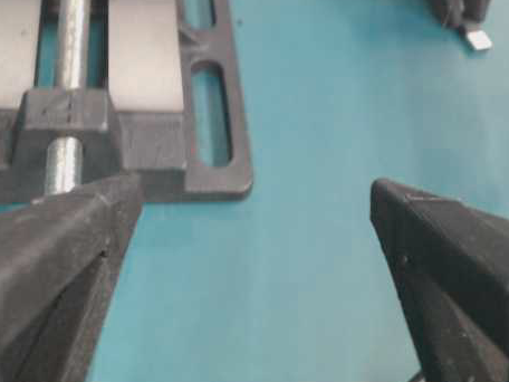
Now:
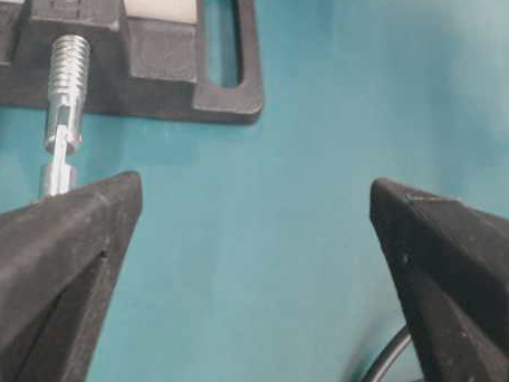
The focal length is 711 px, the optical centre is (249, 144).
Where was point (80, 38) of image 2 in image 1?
[73, 140]
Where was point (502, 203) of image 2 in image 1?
hidden
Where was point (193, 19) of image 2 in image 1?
[181, 107]
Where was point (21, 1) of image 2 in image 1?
[17, 107]
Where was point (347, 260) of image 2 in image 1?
[343, 328]
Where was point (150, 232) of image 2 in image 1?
[151, 316]
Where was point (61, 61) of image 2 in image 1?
[55, 165]
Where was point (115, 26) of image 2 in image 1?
[104, 127]
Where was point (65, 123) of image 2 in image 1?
hidden
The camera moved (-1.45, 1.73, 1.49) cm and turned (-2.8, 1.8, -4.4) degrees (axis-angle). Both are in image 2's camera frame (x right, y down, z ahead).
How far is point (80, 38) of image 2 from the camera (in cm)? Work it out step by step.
In image 1: (73, 140)
Lens distortion: small
Corrected for the turn = (73, 140) rotated by (2.8, -1.8, 4.4) degrees = (51, 91)
Parallax in y = 91 − 38 = 53 px
Pixels from centre = 91 − 144 = -53 px
Depth = (focal length × move down − pixels from centre × move ahead) / parallax = (711 × 1.73 − (-53) × 1.49) / 53 = (1230.03 − (-78.97)) / 53 = 1309 / 53 = 24.7 cm
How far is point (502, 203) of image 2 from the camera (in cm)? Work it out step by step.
In image 1: hidden, so can't triangulate
Estimated depth ≈ 31.6 cm
